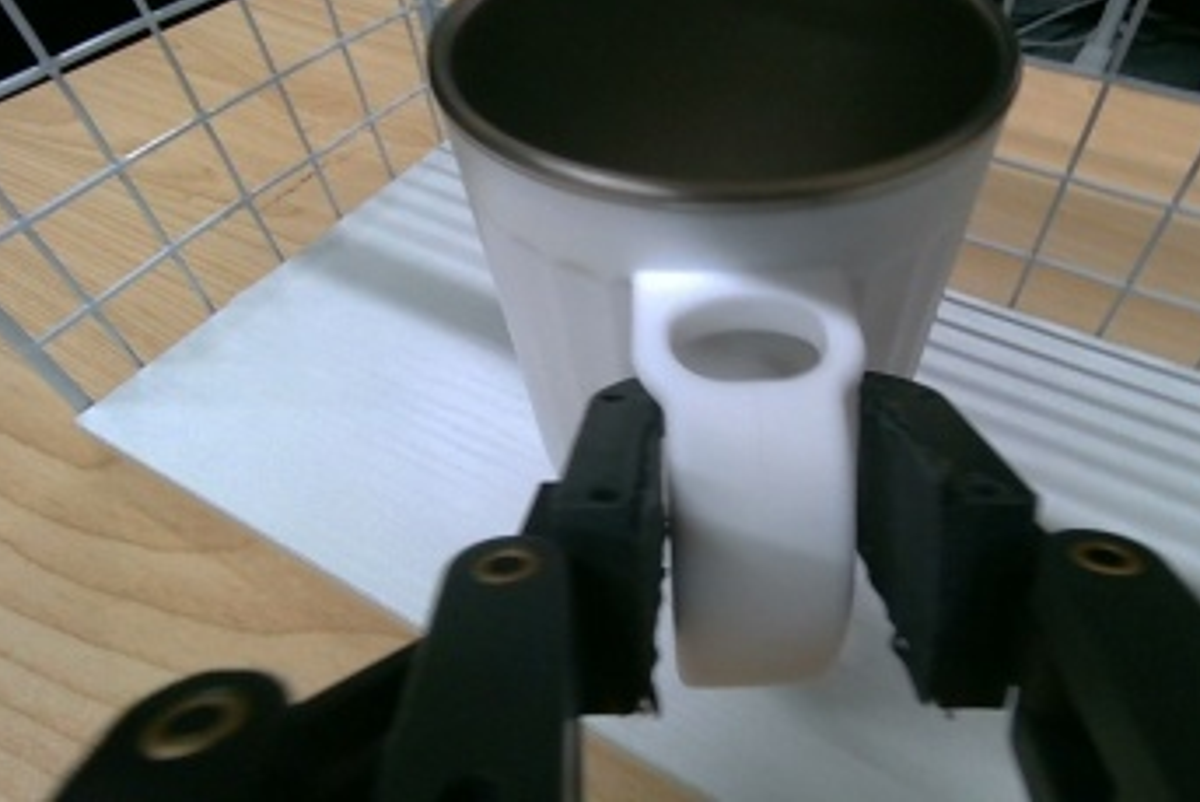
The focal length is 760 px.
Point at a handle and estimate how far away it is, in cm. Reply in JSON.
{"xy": [746, 344], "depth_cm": 8.6}
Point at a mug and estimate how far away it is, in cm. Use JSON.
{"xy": [729, 117], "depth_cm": 16.4}
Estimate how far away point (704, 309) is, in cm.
8.1
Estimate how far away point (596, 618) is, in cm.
7.0
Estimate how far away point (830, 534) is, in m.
0.073
